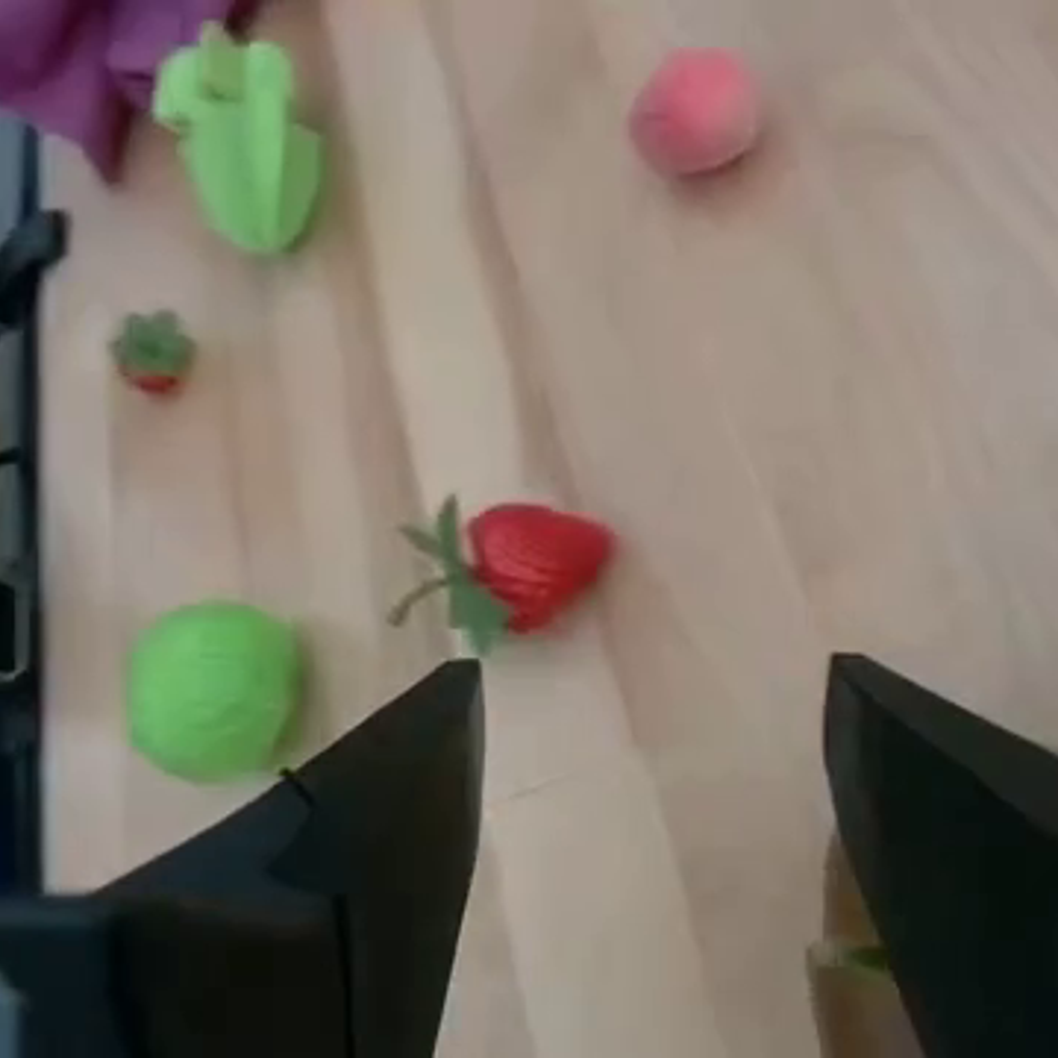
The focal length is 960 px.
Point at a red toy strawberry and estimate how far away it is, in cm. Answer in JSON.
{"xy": [539, 548], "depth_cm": 22.0}
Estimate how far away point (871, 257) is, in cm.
22.0
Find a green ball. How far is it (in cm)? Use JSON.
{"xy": [213, 680], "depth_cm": 25.1}
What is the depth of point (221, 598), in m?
0.31
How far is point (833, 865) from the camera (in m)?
0.19
